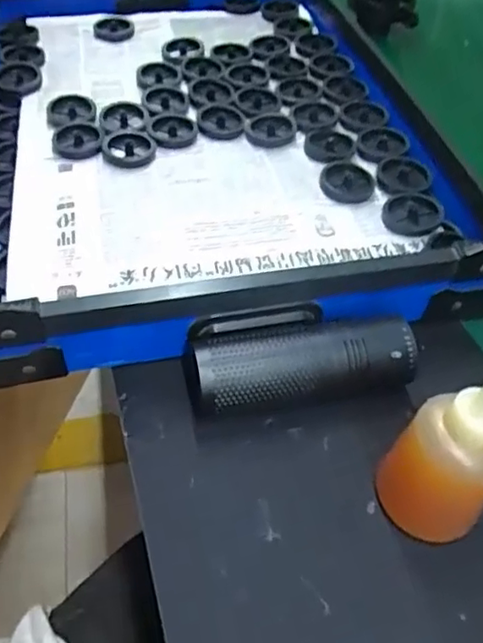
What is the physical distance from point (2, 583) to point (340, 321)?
1065 millimetres

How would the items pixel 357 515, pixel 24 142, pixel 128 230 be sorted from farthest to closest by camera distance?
pixel 24 142 > pixel 128 230 > pixel 357 515

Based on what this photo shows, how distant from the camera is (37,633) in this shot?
20.08 inches

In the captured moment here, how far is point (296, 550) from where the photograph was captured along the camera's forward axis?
0.413m

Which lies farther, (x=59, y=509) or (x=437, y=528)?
(x=59, y=509)

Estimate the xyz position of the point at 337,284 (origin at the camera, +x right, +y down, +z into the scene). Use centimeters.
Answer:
(7.4, -2.9, 47.3)

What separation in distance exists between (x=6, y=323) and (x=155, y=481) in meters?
0.150

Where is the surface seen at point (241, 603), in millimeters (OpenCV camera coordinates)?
(-1, 171, 391)

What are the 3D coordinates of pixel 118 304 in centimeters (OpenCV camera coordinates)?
(-8.8, -1.2, 43.0)

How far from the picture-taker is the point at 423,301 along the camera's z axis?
51.8 centimetres

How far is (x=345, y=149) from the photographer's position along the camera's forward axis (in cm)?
64.3

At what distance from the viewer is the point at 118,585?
578mm

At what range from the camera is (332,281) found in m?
0.470

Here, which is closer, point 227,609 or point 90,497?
point 227,609

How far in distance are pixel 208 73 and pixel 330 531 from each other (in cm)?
55.5

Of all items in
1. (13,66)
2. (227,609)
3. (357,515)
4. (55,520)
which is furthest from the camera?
(55,520)

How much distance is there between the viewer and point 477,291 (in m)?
0.521

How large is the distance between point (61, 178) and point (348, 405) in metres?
0.356

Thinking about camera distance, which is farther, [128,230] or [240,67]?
[240,67]

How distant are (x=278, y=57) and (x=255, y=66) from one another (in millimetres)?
40

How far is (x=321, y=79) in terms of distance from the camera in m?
0.734

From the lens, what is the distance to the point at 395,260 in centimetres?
47.0

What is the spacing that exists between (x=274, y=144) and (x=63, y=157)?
0.229 meters
